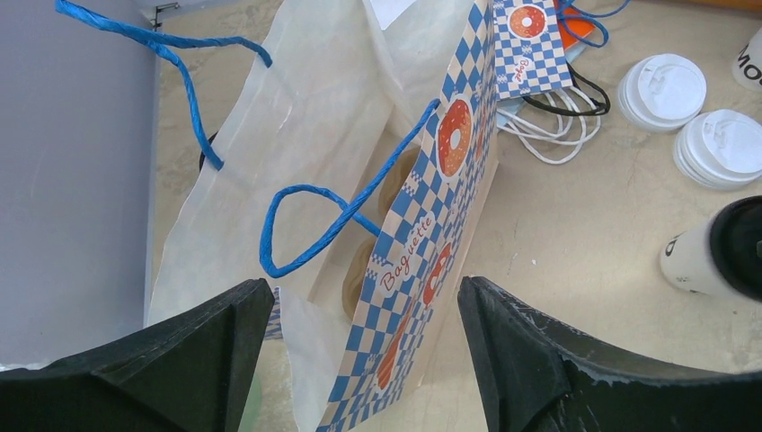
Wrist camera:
(1) Of the two sideways gaps around the blue-checked paper bag at (530, 58), is the gap to the left border the larger one?
Solution: yes
(2) Sweeping sideways from the photo's centre, which direction gets you to the blue-checked paper bag at (530, 58) before you hit the edge, left or right?
Solution: right
